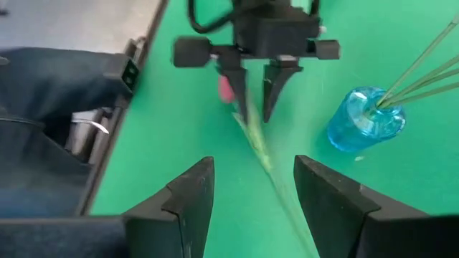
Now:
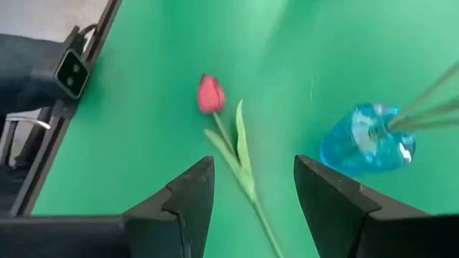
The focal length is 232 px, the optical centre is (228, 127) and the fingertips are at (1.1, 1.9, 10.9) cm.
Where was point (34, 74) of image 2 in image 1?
[106, 76]
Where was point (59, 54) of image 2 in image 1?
[122, 61]
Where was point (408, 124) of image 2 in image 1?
[392, 101]
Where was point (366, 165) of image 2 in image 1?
[363, 138]
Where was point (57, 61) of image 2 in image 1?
[122, 66]
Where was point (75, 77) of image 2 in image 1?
[131, 77]
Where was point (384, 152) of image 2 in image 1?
[376, 126]
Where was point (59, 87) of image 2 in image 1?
[121, 85]
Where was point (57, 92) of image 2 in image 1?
[120, 89]
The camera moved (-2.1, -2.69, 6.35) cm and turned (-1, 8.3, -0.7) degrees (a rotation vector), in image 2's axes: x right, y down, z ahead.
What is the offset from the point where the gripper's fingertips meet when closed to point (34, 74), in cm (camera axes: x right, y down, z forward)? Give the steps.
Same point in image 1: (106, 76)
Lens distortion: small
With the camera's turn undone = (106, 76) rotated by (1, -8.3, 0.7) degrees = (59, 65)
Disparity in x = 59 - 34 = 25 px
Pixels from centre = 59 - 228 = -169 px
Depth = (focal length * move right - pixels from centre * move ahead) / disparity = (232 * (-2.1) - (-169) * 6.35) / 25 = (-487.2 - (-1073.15)) / 25 = 585.95 / 25 = 23.4 cm
Right of the camera ~ -19.8 cm
Down from the camera ~ -5.4 cm
From the fingertips = (right, down, depth) - fingertips = (-19.8, -5.4, 23.4) - (1.1, 1.9, 10.9) = (-20.9, -7.3, 12.5) cm
Is that point where the fingertips would close? no
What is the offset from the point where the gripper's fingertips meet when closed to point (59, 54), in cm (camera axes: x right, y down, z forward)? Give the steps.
Same point in image 1: (122, 61)
Lens distortion: small
With the camera's turn undone = (122, 61) rotated by (1, -8.3, 0.7) degrees = (78, 49)
Disparity in x = 78 - 59 = 19 px
Pixels from centre = 78 - 228 = -150 px
Depth = (focal length * move right - pixels from centre * move ahead) / disparity = (232 * (-2.1) - (-150) * 6.35) / 19 = (-487.2 - (-952.5)) / 19 = 465.3 / 19 = 24.5 cm
Right of the camera ~ -18.1 cm
Down from the camera ~ -7.9 cm
From the fingertips = (right, down, depth) - fingertips = (-18.1, -7.9, 24.5) - (1.1, 1.9, 10.9) = (-19.2, -9.8, 13.6) cm
Is that point where the fingertips would close? no
